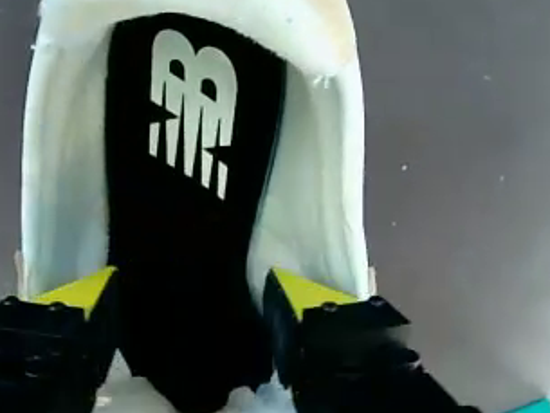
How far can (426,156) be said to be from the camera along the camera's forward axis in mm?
190

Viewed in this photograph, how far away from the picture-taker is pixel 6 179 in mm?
162

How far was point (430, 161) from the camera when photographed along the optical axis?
0.631 ft

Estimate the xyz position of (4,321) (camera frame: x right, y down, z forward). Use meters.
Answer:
(-0.062, 0.032, 0.072)

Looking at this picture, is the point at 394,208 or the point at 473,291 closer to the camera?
the point at 394,208

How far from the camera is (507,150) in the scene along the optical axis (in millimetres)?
199

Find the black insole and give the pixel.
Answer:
(190,208)

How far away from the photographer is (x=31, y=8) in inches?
5.00

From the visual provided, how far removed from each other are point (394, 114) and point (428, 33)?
0.143 feet

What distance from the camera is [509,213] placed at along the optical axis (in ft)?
0.728

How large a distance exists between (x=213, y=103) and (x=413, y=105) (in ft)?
0.348

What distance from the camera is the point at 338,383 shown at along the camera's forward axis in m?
0.077

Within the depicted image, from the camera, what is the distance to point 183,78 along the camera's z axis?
118 mm

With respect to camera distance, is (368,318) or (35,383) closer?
(35,383)

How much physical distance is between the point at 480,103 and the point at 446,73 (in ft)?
0.101

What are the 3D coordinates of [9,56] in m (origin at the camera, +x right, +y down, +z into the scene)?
(-0.122, -0.066, 0.135)

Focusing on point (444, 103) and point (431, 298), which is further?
point (431, 298)

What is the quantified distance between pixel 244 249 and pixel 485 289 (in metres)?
0.207
